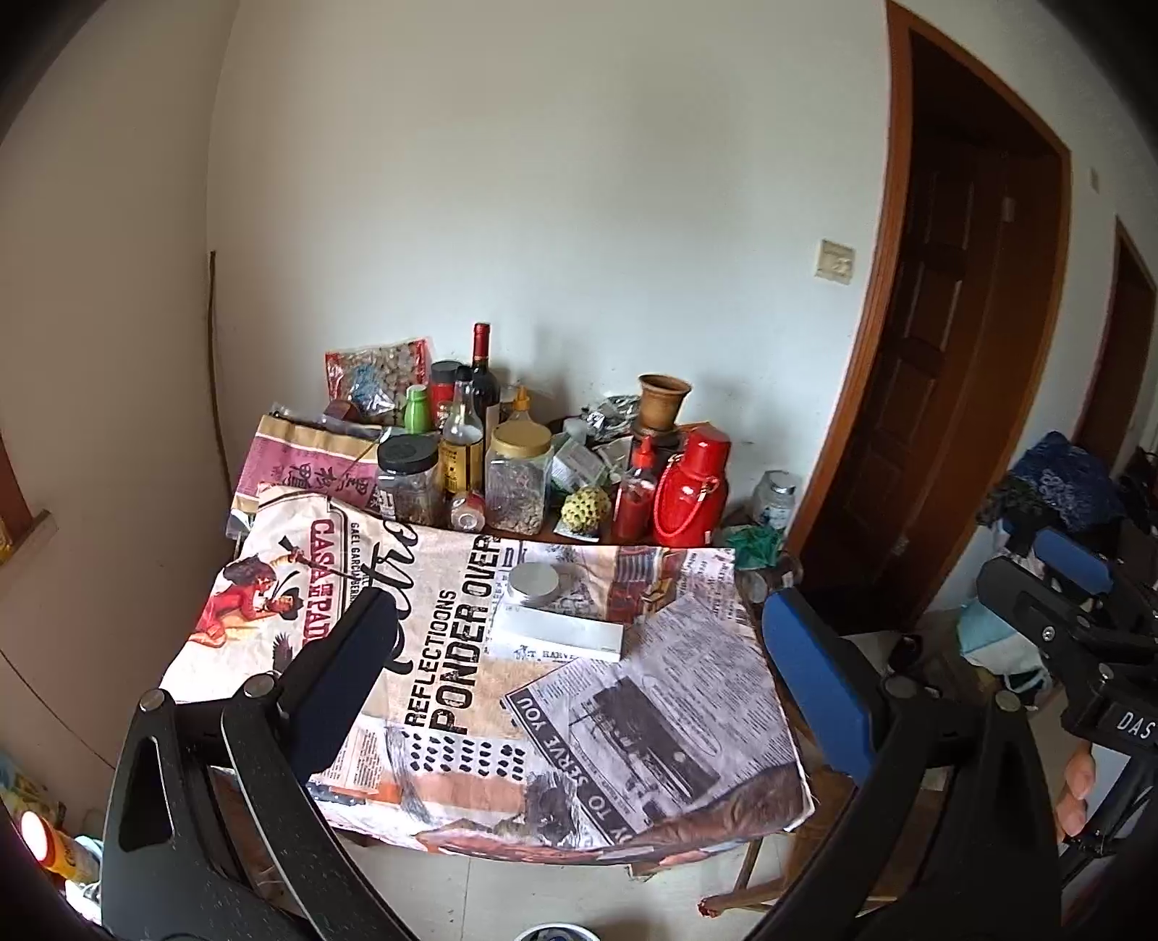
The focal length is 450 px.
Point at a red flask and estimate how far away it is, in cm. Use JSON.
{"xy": [692, 489], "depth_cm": 60.0}
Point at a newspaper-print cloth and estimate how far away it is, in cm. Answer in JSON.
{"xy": [651, 722], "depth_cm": 41.2}
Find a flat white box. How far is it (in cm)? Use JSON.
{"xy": [561, 637], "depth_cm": 49.2}
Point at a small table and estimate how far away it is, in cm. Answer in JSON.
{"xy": [723, 812], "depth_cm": 31.5}
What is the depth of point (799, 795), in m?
0.322
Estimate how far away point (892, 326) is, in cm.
137.9
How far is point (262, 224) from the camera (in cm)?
65.1
